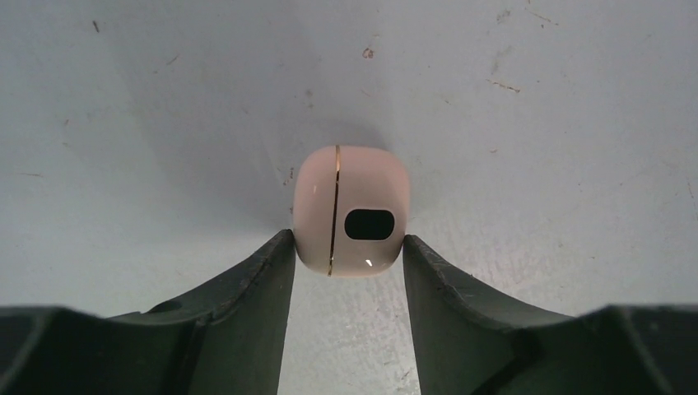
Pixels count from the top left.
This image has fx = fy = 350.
Please tell me whether the surface at (248, 312) or the surface at (568, 155) is farther from the camera.
Answer:
surface at (568, 155)
Give me the range from the camera to the surface at (682, 265). Measure in centimetres.
Answer:
17.9
how much deeper in the frame is the surface at (363, 359) than the surface at (299, 197)
Measure in centimetres.
Answer:
4.7
